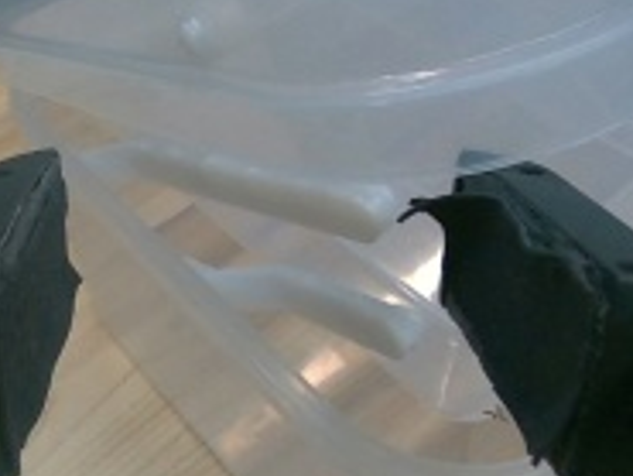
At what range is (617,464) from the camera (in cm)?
8.6

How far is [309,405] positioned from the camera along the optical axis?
0.150 m

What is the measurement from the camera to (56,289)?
96 millimetres

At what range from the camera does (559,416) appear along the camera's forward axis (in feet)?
0.284

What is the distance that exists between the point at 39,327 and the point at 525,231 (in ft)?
0.198

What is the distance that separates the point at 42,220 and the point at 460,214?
56 mm

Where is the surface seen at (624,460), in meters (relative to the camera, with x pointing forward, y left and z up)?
(0.086, -0.033, -0.024)

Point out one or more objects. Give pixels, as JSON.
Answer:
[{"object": "box", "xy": [439, 1]}]

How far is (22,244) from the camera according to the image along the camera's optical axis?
3.28 inches

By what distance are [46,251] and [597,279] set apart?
0.064 m

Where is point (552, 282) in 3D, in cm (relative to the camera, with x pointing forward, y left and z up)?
(8.8, -2.6, -0.5)

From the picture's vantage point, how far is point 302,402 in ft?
0.494

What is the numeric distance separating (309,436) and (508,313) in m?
0.066

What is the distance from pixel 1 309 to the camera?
0.249 ft

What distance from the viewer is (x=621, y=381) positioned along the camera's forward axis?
0.083 meters
